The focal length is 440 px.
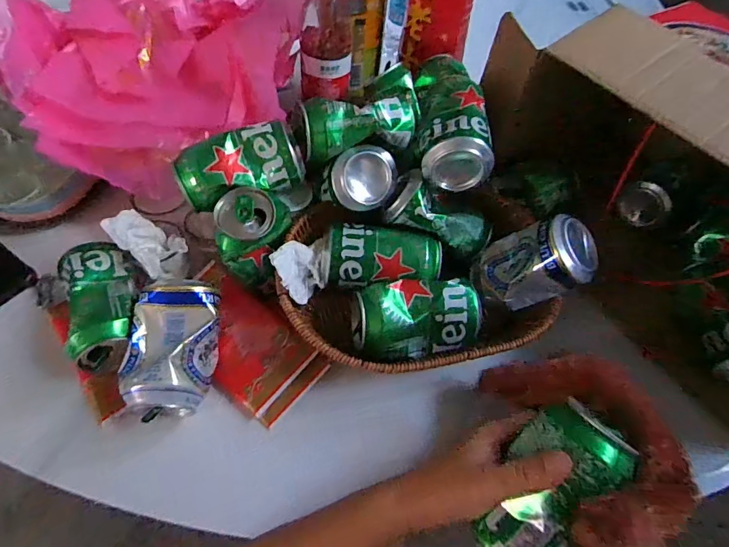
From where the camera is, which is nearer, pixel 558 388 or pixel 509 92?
pixel 558 388

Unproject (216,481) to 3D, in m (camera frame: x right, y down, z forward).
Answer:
(-0.121, 0.171, 0.363)

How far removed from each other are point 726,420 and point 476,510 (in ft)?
0.976

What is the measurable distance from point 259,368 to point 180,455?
96 mm

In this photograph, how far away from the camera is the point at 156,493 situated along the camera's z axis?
0.358m

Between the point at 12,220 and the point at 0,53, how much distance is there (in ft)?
0.522

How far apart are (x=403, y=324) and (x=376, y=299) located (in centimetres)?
3.2

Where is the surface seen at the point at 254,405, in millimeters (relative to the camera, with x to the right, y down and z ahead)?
(-96, 116, 387)

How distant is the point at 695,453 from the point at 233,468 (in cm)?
44.3

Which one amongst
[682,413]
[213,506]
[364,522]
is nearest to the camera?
[364,522]

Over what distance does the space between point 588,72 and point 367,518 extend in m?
0.403

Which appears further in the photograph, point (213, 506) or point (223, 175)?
point (223, 175)

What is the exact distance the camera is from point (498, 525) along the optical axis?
28.3 cm

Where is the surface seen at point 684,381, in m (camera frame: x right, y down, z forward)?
(0.315, 0.106, 0.436)

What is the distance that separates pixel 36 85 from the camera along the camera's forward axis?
0.422 metres

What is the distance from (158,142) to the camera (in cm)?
41.8

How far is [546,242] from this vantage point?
377 mm

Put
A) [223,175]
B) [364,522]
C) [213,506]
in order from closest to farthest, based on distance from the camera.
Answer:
[364,522]
[213,506]
[223,175]

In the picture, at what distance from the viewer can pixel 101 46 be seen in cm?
46.7

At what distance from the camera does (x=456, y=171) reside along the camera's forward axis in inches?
15.59

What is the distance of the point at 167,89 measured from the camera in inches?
18.20

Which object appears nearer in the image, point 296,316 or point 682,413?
point 296,316

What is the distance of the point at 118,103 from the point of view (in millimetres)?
444
